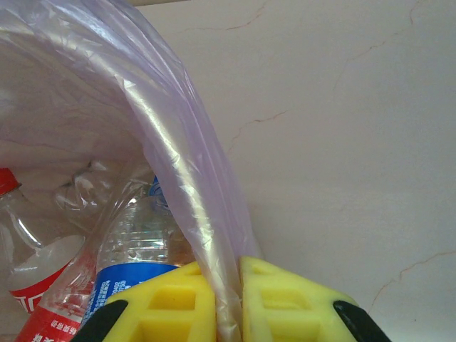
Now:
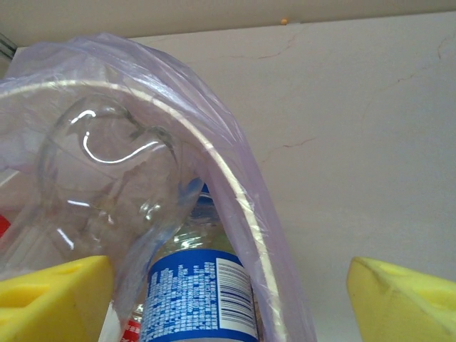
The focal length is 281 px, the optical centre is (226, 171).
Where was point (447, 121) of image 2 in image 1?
[419, 88]
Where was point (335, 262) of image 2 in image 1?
[309, 237]
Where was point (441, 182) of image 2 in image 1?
[413, 150]
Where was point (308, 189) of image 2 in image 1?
[281, 164]
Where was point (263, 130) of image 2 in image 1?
[233, 105]
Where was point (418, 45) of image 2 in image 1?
[390, 10]
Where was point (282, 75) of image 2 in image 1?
[252, 47]
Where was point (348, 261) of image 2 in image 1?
[322, 234]
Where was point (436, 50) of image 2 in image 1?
[408, 14]
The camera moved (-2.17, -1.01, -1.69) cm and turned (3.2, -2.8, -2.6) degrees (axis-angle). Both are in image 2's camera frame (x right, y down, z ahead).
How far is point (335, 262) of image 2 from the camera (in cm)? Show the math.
In image 1: (309, 237)
Lens distortion: small
Corrected for the turn = (309, 237) rotated by (-3.2, 2.8, 2.6) degrees = (322, 259)
Shift in x = 322 - 335 = -13 px
Pixels from centre = 322 - 226 = 96 px
Depth = (focal length × move right - pixels from centre × move ahead) / shift = (281 × (-2.17) - 96 × (-1.69)) / (-13) = (-609.77 - (-162.24)) / (-13) = -447.53 / (-13) = 34.4 cm
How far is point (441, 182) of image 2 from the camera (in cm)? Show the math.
In image 1: (413, 150)
Lens distortion: small
Corrected for the turn = (413, 150) rotated by (-3.2, 2.8, 2.6) degrees = (434, 174)
Shift in y = 174 - 182 = -8 px, too small to triangulate
Estimated depth ≈ 34.7 cm
